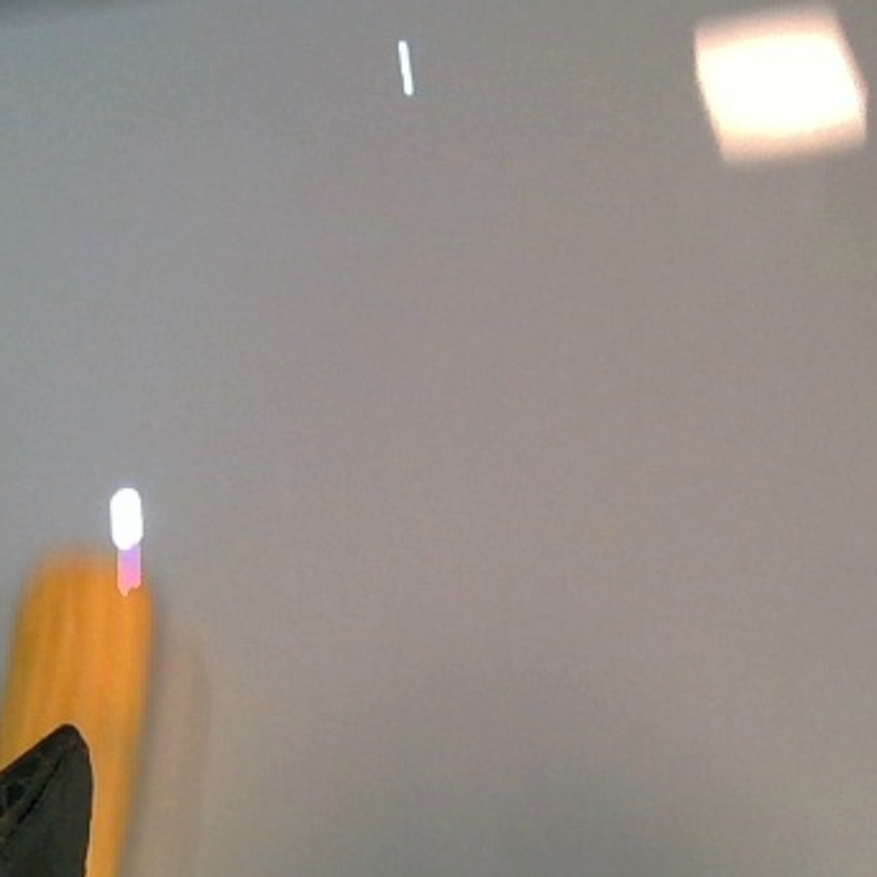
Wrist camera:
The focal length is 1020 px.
For the fingers to line up with the corn seen at 75,683, the hand should shift 11.7 cm to the left.
